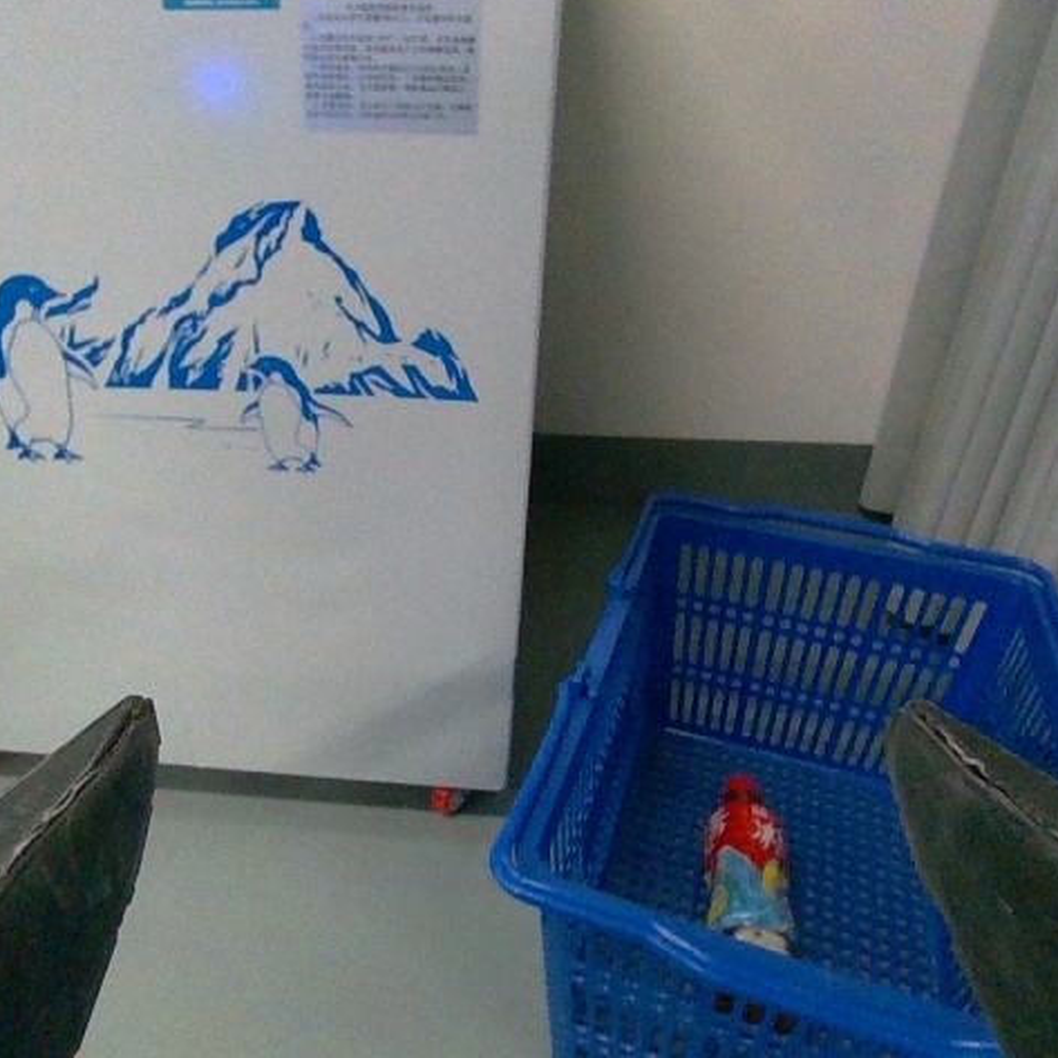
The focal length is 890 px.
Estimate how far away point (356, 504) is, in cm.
63.4
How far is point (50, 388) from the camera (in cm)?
60.2
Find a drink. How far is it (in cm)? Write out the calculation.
Position in the image: (750, 864)
Edge pixels: (705, 864), (786, 864)
Span in pixels = 786 - 705 = 81 px
Physical span ≈ 5.8 cm
Depth = focal length · physical span / span in pixels = 890 · 5.8 / 81 = 63.7 cm
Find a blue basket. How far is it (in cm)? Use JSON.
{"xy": [779, 634], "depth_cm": 77.2}
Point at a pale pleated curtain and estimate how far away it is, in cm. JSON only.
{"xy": [1047, 320], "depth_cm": 78.8}
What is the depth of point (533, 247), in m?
0.533
